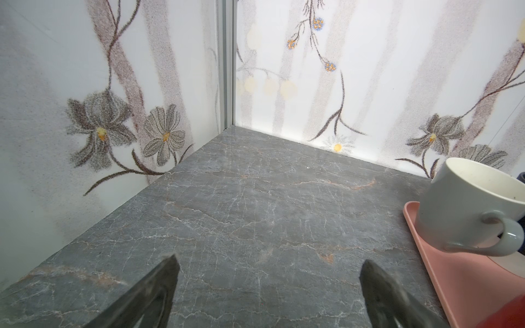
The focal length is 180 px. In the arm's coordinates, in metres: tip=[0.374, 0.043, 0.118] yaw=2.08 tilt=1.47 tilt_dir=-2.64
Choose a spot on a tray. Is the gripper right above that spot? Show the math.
Tray: at (474, 286)
Going straight down, the gripper lands: below the image
Offset right in the image ≈ 0.255 m
Offset up in the image ≈ 0.053 m
Image right, in the arm's axes = (cos(yaw), sin(yaw)) = (cos(2.08), sin(2.08)) = (-0.487, 0.873)
Image up, in the arm's axes = (-sin(yaw), cos(yaw)) = (-0.873, -0.487)
Move = offset right × image right + offset up × image up = 0.255 × (-0.487, 0.873) + 0.053 × (-0.873, -0.487) = (-0.170, 0.197) m
Target = tip + move = (0.374, 0.043) + (-0.170, 0.197) = (0.204, 0.240) m
Distance to move = √((-0.170)² + 0.197²) = 0.260 m
Lined up (within 0.02 m)? 0.260 ≥ 0.02, so no
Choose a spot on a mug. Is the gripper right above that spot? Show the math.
Mug: at (473, 201)
Going straight down, the gripper lands: below the image
Offset right in the image ≈ 0.225 m
Offset up in the image ≈ 0.091 m
Image right, in the arm's axes = (cos(yaw), sin(yaw)) = (cos(2.08), sin(2.08)) = (-0.487, 0.873)
Image up, in the arm's axes = (-sin(yaw), cos(yaw)) = (-0.873, -0.487)
Move = offset right × image right + offset up × image up = 0.225 × (-0.487, 0.873) + 0.091 × (-0.873, -0.487) = (-0.189, 0.152) m
Target = tip + move = (0.374, 0.043) + (-0.189, 0.152) = (0.185, 0.195) m
Distance to move = √((-0.189)² + 0.152²) = 0.243 m
Lined up (within 0.02 m)? 0.243 ≥ 0.02, so no
